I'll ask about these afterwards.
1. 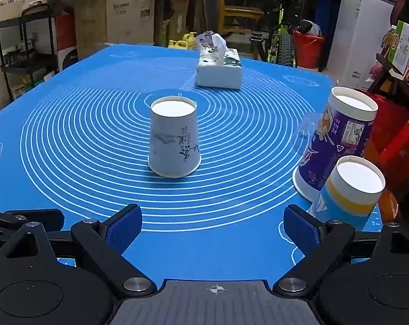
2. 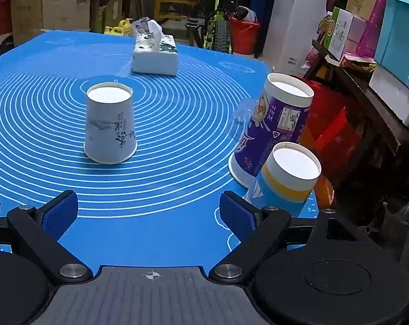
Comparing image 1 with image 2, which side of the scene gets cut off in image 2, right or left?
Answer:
left
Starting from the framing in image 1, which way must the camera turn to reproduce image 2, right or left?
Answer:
right
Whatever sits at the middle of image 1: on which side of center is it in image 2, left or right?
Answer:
left
